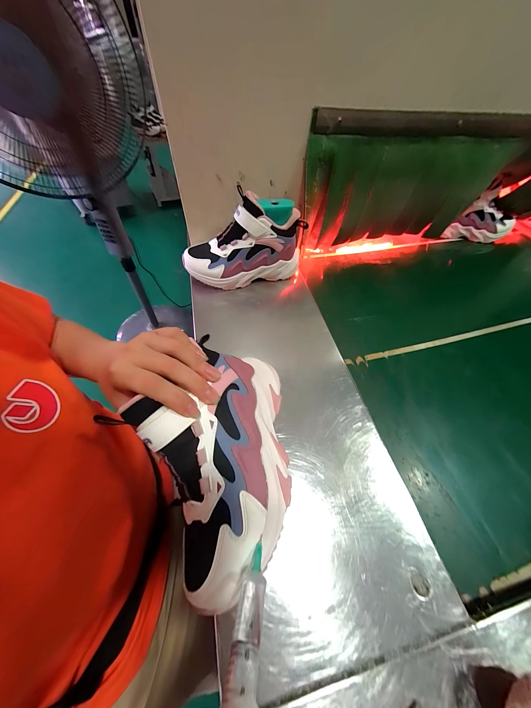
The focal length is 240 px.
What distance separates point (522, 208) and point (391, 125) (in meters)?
0.54

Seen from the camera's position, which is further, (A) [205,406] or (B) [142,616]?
(B) [142,616]

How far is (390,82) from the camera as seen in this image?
32.2cm

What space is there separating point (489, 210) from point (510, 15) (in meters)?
0.47

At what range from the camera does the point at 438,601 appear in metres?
0.23

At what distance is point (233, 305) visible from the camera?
1.635 feet

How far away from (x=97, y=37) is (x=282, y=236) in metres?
0.81

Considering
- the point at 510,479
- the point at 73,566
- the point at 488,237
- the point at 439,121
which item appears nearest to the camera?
the point at 73,566

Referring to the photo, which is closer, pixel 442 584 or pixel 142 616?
pixel 442 584

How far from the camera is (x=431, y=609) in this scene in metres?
0.23

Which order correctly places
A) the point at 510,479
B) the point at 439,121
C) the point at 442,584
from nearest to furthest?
the point at 442,584
the point at 510,479
the point at 439,121

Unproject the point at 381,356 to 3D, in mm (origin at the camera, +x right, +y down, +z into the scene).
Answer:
(216, 4, 437)

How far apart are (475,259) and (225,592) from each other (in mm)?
1123

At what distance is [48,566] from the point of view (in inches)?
6.86

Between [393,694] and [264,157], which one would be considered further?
[264,157]

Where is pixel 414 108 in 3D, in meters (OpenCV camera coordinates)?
(0.247, -0.408, 0.390)

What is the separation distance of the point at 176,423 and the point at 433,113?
0.63 metres

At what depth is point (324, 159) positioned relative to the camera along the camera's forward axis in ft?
1.33

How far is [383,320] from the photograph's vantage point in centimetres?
72.6

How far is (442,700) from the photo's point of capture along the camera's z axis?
0.641 ft

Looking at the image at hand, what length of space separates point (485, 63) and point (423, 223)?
256 mm

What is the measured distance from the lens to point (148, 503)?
1.120 ft

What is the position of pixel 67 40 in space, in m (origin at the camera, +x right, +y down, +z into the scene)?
(-0.409, -0.649, 0.486)
